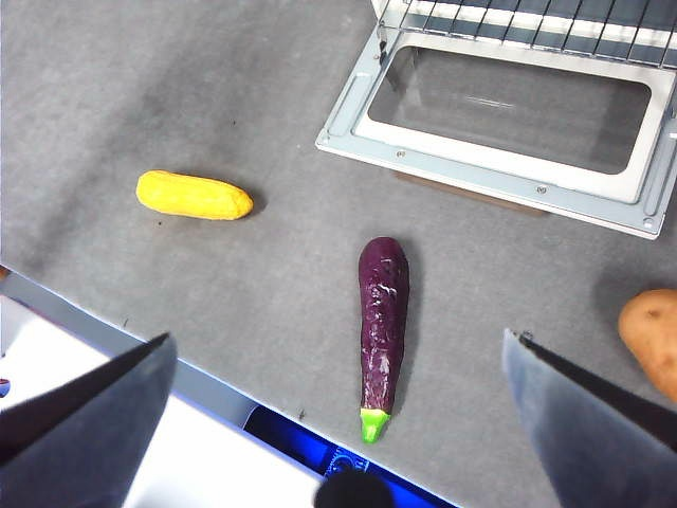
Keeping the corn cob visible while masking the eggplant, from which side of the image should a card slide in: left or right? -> right
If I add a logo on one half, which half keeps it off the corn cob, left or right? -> right
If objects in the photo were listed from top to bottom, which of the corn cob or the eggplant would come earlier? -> the corn cob
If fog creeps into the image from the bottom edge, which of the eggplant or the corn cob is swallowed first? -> the eggplant
